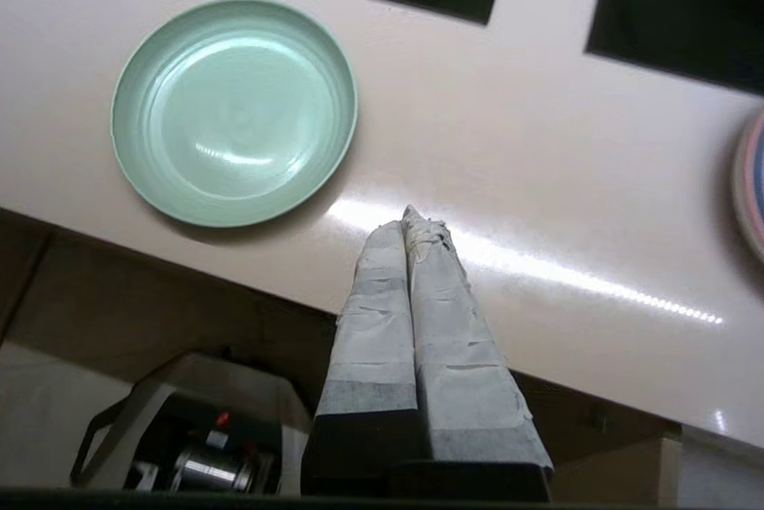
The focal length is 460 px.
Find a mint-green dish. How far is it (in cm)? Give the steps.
Location: (235, 105)
Opposite edges: (112, 113), (356, 113)
Size in the image = 356 - 112 = 244 px
True size ≈ 19.3 cm
Distance = focal length * true size / size in the image = 460 * 19.3 / 244 = 36.4 cm
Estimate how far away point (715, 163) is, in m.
0.357
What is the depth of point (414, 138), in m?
0.367
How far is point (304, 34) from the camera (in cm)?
37.3
